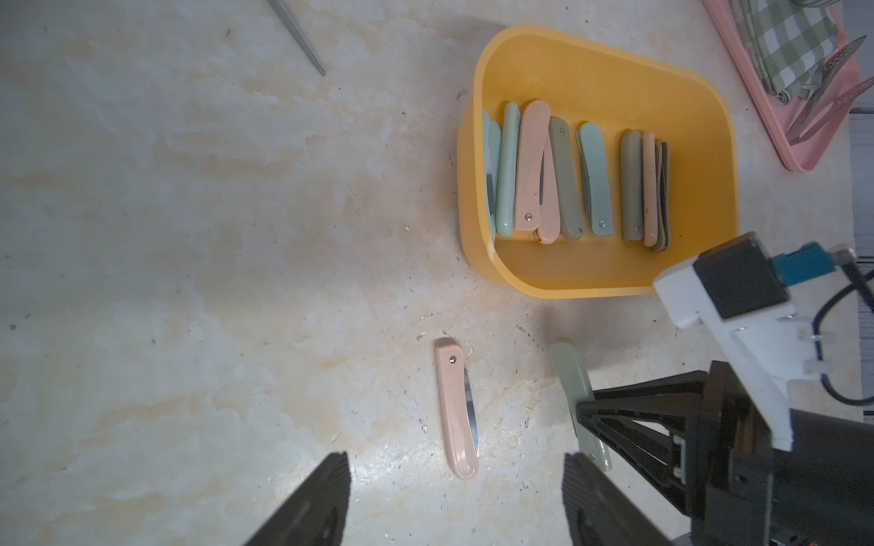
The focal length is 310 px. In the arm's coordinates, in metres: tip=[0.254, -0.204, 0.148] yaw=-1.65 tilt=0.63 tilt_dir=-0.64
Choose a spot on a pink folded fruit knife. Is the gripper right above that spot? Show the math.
Pink folded fruit knife: pixel (455, 411)
Where the gripper would land: (375, 365)
Gap right in the image ~ 0.059 m
Gap up in the image ~ -0.034 m
Image right, in the arm's axes = (cos(yaw), sin(yaw)) = (cos(-1.65), sin(-1.65)) = (-0.079, -0.997)
Image up, in the arm's axes = (-sin(yaw), cos(yaw)) = (0.997, -0.079)
Move = gap right * image right + gap up * image up = 0.059 * (-0.079, -0.997) + (-0.034) * (0.997, -0.079) = (-0.039, -0.056) m
Target = tip + move = (0.254, -0.204) + (-0.039, -0.056) = (0.215, -0.260) m
Length of the move = sqrt((-0.039)**2 + (-0.056)**2) = 0.068 m
Lined up (within 0.02 m)? 0.068 >= 0.02, so no
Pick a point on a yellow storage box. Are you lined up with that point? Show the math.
Yellow storage box: pixel (477, 94)
Where the gripper would land: (375, 365)
Gap right in the image ~ 0.050 m
Gap up in the image ~ 0.161 m
Image right, in the arm's axes = (cos(yaw), sin(yaw)) = (cos(-1.65), sin(-1.65)) = (-0.079, -0.997)
Image up, in the arm's axes = (-sin(yaw), cos(yaw)) = (0.997, -0.079)
Move = gap right * image right + gap up * image up = 0.050 * (-0.079, -0.997) + 0.161 * (0.997, -0.079) = (0.157, -0.063) m
Target = tip + move = (0.254, -0.204) + (0.157, -0.063) = (0.411, -0.267) m
Length of the move = sqrt(0.157**2 + (-0.063)**2) = 0.169 m
Lined up (within 0.02 m)? 0.169 >= 0.02, so no
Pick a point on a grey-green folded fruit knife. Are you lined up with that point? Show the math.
Grey-green folded fruit knife: pixel (569, 373)
Where the gripper would land: (375, 365)
Gap right in the image ~ 0.144 m
Gap up in the image ~ -0.010 m
Image right, in the arm's axes = (cos(yaw), sin(yaw)) = (cos(-1.65), sin(-1.65)) = (-0.079, -0.997)
Image up, in the arm's axes = (-sin(yaw), cos(yaw)) = (0.997, -0.079)
Move = gap right * image right + gap up * image up = 0.144 * (-0.079, -0.997) + (-0.010) * (0.997, -0.079) = (-0.021, -0.143) m
Target = tip + move = (0.254, -0.204) + (-0.021, -0.143) = (0.233, -0.347) m
Length of the move = sqrt((-0.021)**2 + (-0.143)**2) = 0.145 m
Lined up (within 0.02 m)? 0.145 >= 0.02, so no
